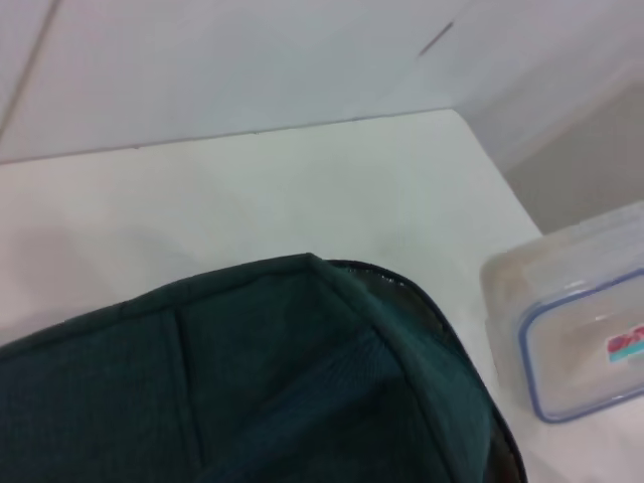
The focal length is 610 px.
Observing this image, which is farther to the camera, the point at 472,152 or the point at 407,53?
the point at 472,152

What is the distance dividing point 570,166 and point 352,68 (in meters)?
1.15

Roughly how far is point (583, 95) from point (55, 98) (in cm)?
110.5

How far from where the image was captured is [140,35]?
36.3 centimetres

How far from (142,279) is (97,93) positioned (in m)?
0.13

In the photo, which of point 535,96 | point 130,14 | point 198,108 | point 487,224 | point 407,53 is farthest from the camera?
point 535,96

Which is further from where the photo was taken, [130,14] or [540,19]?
[540,19]

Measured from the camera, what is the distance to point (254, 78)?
480mm

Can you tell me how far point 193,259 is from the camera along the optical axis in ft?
1.51

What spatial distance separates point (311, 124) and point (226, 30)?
0.23m

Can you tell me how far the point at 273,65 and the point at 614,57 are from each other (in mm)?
810

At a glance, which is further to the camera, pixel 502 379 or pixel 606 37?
pixel 606 37

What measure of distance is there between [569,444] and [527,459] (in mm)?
81

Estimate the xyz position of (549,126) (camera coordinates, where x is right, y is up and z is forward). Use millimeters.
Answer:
(506, 256, 1337)

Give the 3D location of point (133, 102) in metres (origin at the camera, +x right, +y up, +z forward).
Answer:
(-0.125, 0.097, 0.421)

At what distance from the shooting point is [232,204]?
0.51 meters

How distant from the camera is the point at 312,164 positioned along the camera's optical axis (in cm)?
60.2

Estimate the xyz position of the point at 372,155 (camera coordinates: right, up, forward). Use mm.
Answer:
(63, 98, 673)

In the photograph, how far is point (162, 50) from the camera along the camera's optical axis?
15.24 inches

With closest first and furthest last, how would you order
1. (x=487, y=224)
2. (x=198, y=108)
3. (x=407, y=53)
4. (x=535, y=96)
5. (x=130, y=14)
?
(x=130, y=14) → (x=198, y=108) → (x=407, y=53) → (x=487, y=224) → (x=535, y=96)

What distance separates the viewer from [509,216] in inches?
31.38

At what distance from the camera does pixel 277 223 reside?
53.1 cm

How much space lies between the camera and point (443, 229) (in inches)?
27.03
